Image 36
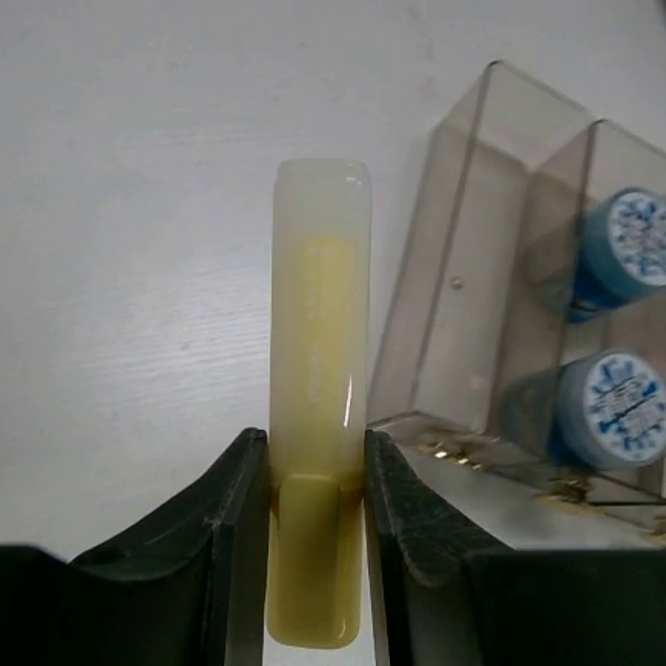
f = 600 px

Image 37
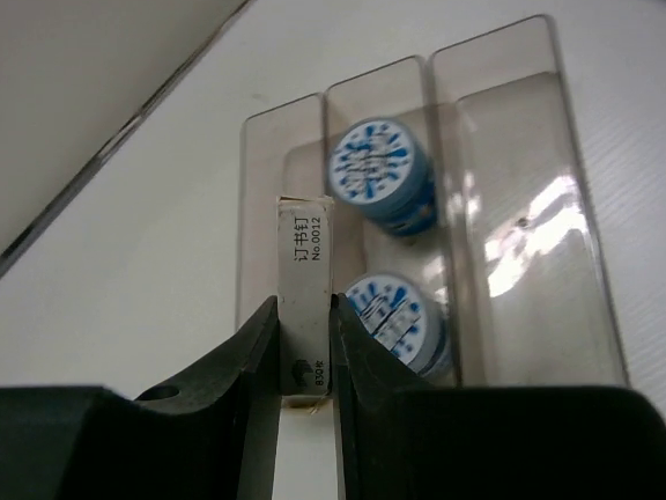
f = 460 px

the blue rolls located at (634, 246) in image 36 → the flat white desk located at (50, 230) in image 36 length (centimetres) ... 31.6
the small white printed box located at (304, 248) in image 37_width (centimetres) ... 1.4
